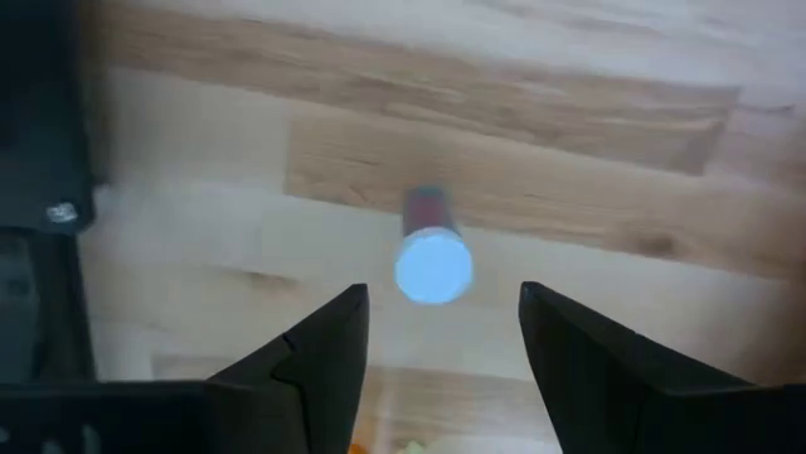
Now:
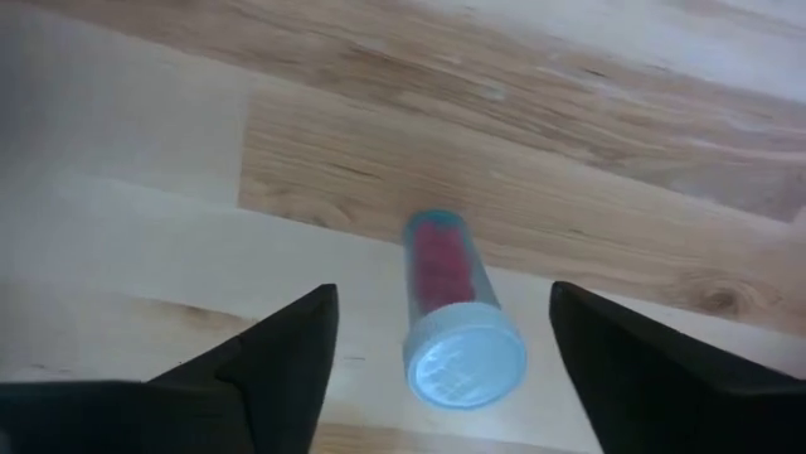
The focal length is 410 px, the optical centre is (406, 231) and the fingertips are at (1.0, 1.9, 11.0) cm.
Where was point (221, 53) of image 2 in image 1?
[268, 89]
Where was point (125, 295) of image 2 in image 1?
[210, 266]
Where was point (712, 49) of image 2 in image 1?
[609, 53]
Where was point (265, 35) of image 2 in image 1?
[297, 75]
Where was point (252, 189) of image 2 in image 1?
[294, 181]
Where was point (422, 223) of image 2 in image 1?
[412, 196]
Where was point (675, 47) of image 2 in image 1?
[582, 54]
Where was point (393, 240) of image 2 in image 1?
[393, 210]
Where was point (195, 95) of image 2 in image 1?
[252, 118]
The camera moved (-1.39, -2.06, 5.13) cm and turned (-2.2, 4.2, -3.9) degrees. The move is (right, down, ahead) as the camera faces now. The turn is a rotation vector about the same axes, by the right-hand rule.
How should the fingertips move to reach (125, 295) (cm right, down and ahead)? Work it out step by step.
Match in image 1: (210, 266)
Lens distortion: small
Corrected for the turn = (210, 266) rotated by (2.2, -4.2, 3.9) degrees = (171, 236)
Disparity in y = 236 − 295 = -59 px
Pixels from centre = 236 − 231 = 5 px
Depth = (focal length × move down − pixels from centre × move ahead) ÷ disparity = (410 × (-2.06) − 5 × 5.13) ÷ (-59) = (-844.6 − 25.65) ÷ (-59) = -870.25 ÷ (-59) = 14.8 cm
Right of the camera ≈ -10.3 cm
Down from the camera ≈ 2.4 cm
Offset = (right, down, depth) − fingertips = (-10.3, 2.4, 14.8) − (1.0, 1.9, 11.0) = (-11.3, 0.5, 3.8) cm
Between the fingers? no
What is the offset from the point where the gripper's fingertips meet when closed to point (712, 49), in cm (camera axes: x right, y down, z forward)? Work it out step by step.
Match in image 1: (609, 53)
Lens distortion: small
Corrected for the turn = (609, 53) rotated by (2.2, -4.2, 3.9) degrees = (588, 53)
Disparity in x = 588 − 712 = -124 px
Pixels from centre = 588 − 406 = 182 px
Depth = (focal length × move right − pixels from centre × move ahead) ÷ disparity = (410 × (-1.39) − 182 × 5.13) ÷ (-124) = (-569.9 − 933.66) ÷ (-124) = -1503.56 ÷ (-124) = 12.1 cm
Right of the camera ≈ 9.2 cm
Down from the camera ≈ -5.4 cm
Offset = (right, down, depth) − fingertips = (9.2, -5.4, 12.1) − (1.0, 1.9, 11.0) = (8.2, -7.3, 1.1) cm
Between the fingers? no
